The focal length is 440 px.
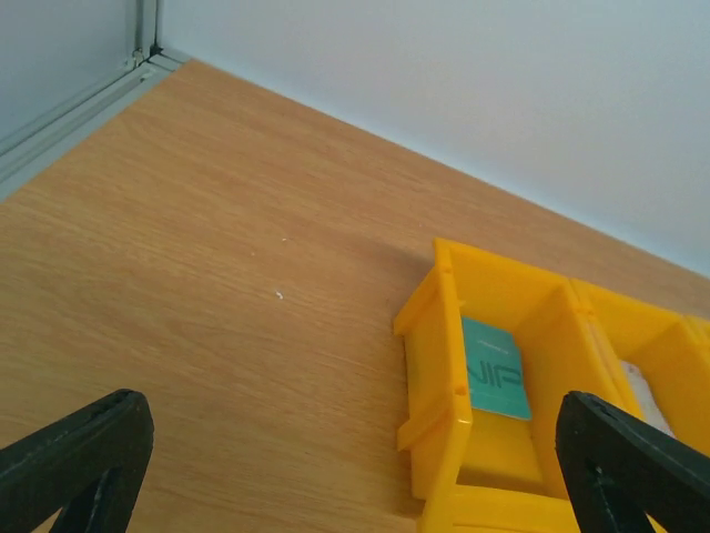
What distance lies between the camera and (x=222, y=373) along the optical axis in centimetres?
27.0

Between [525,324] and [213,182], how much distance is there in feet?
0.96

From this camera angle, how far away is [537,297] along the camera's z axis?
338 mm

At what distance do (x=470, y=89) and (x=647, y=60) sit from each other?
19.3 cm

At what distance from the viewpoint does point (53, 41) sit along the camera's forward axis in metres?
0.40

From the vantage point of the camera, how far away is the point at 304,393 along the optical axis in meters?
0.28

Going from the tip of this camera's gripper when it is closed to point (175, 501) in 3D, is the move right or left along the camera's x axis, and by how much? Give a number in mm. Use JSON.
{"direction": "left", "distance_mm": 89}

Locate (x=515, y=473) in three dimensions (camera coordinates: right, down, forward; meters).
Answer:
(0.110, 0.141, 0.289)

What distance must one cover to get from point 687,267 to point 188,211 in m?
0.72

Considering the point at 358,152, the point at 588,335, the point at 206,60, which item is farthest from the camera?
the point at 206,60

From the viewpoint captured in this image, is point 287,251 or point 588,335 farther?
point 287,251

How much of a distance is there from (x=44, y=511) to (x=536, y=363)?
1.087ft

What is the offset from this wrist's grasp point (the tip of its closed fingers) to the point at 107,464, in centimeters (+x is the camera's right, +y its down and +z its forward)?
(-4.5, 0.3, -1.7)

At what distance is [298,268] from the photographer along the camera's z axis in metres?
0.35

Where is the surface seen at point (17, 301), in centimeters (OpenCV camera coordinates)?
(-19.8, 2.3, 25.5)

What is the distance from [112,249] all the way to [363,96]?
0.38 meters

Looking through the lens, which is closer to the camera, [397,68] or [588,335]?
[588,335]

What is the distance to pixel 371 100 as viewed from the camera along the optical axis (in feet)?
1.85

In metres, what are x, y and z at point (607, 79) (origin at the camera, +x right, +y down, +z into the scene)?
(0.300, -0.216, 0.505)

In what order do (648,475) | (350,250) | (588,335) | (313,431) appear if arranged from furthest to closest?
(350,250) > (588,335) > (313,431) > (648,475)

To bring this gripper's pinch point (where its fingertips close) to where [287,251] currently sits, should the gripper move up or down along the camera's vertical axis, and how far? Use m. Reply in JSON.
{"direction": "up", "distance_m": 0.044}

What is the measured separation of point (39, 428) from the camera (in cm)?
21.6

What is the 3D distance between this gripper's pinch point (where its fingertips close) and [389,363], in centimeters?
23.1

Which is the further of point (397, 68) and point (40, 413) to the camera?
point (397, 68)

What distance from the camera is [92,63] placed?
467 mm

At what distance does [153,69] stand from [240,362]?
0.41 metres

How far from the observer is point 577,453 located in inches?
3.38
